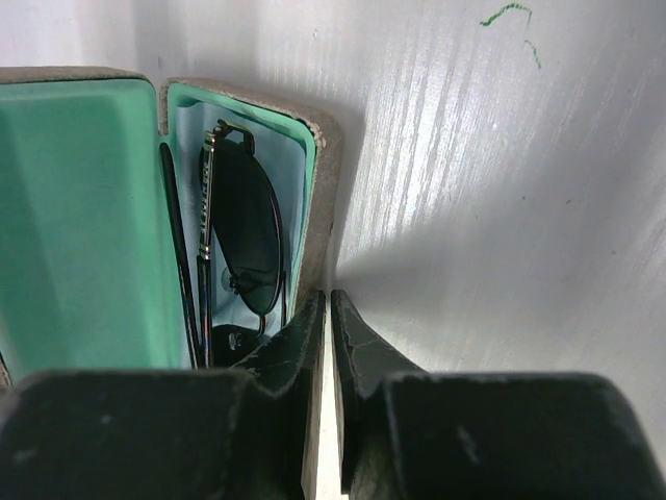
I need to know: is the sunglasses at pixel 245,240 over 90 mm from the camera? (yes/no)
yes

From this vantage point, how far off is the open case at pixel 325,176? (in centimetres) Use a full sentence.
The estimated depth of the open case at pixel 325,176 from the camera is 11.9 cm.

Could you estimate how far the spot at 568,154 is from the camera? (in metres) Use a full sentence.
The spot at 568,154 lies at roughly 0.095 m from the camera.

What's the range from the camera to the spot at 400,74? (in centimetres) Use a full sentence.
The estimated depth of the spot at 400,74 from the camera is 10.9 cm.

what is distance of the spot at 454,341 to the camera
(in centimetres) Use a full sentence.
The estimated depth of the spot at 454,341 from the camera is 13.0 cm.

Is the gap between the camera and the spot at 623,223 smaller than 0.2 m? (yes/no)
yes

